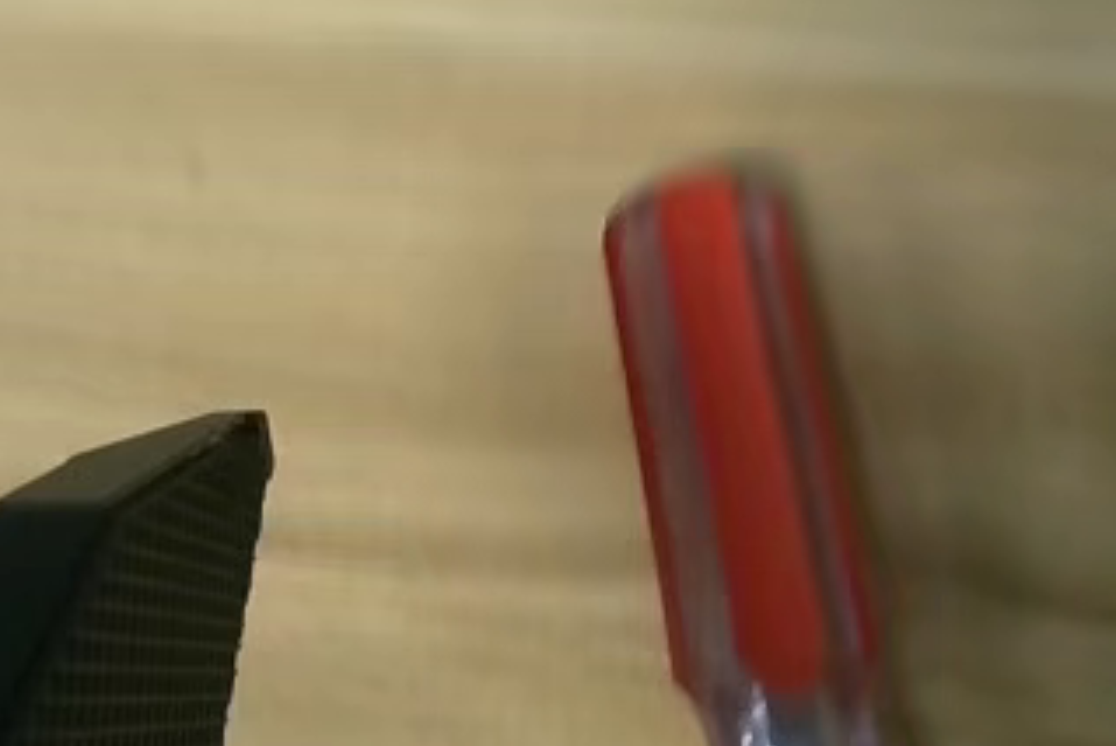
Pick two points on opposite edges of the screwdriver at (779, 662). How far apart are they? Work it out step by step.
Actual size ≈ 2.2 cm
Edges: (680, 680), (877, 645)
Apparent size = sqrt((877 - 680)^2 + (680 - 645)^2) = 200 px
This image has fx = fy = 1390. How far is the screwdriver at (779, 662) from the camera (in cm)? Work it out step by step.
Distance = focal length * actual size / apparent size = 1390 * 2.2 / 200 = 15.3 cm
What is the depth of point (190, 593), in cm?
8.6
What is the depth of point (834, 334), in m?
0.179
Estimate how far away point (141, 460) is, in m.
0.088
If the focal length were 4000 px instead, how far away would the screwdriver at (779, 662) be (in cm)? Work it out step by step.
Distance = focal length * actual size / apparent size = 4000 * 2.2 / 200 = 44.0 cm
